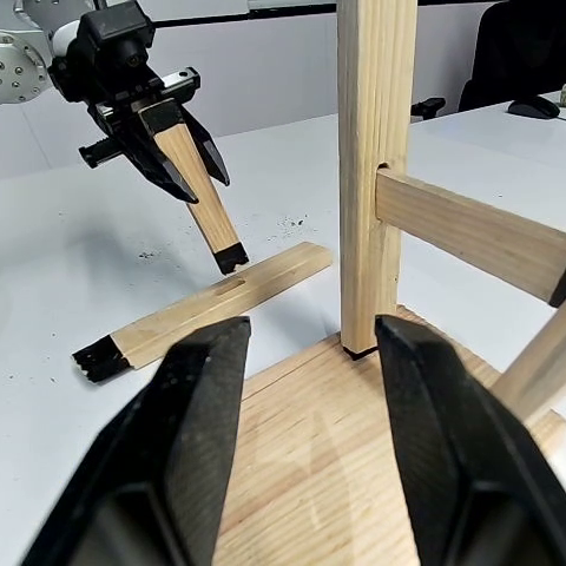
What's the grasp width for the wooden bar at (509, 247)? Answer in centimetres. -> Around 2.5 cm
